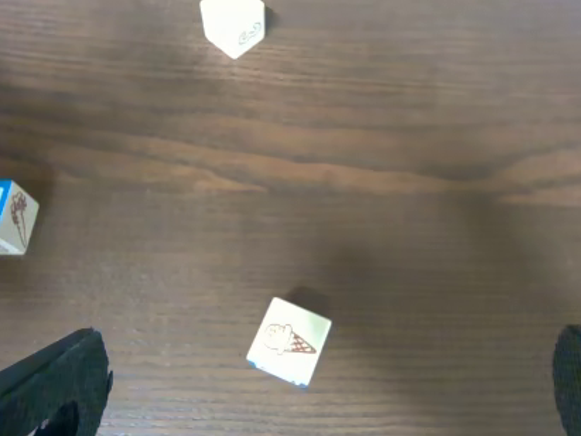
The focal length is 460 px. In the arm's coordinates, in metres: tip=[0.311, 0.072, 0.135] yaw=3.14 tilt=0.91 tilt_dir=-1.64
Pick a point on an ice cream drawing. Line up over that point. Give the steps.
Ice cream drawing: at (282, 340)
Where the gripper would land: (299, 405)
Error right in the picture ≈ -0.010 m
Error up in the picture ≈ 0.026 m
Picture right, in the arm's axes = (cos(yaw), sin(yaw)) = (cos(3.14), sin(3.14)) = (-1.000, 0.002)
Picture up, in the arm's axes = (-sin(yaw), cos(yaw)) = (-0.002, -1.000)
Move = error right * picture right + error up * picture up = -0.010 * (-1.000, 0.002) + 0.026 * (-0.002, -1.000) = (0.010, -0.026) m
New position = tip + move = (0.311, 0.072) + (0.010, -0.026) = (0.321, 0.046) m
Length of the move = sqrt(0.010^2 + (-0.026)^2) = 0.028 m
Lined up before the move (within 0.02 m)? 0.028 >= 0.02, so no
